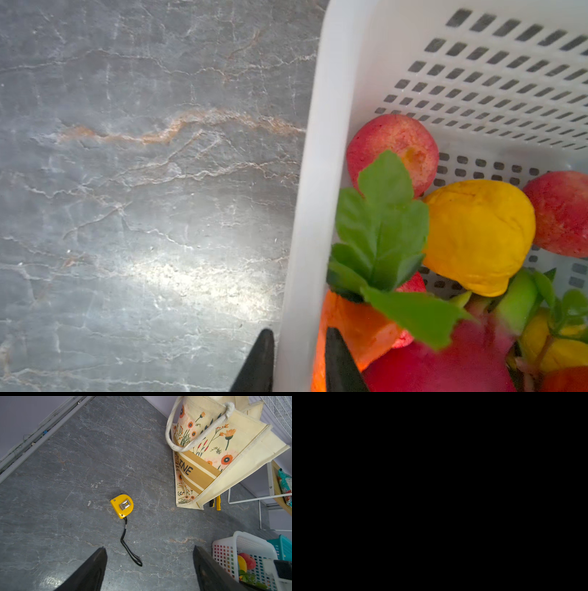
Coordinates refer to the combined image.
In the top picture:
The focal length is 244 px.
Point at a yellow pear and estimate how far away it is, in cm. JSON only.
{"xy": [482, 235], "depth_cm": 13.5}
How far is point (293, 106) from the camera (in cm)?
18.1
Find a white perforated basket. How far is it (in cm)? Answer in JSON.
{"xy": [305, 219], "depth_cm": 8.0}
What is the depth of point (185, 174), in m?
0.179
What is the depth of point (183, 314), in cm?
18.9
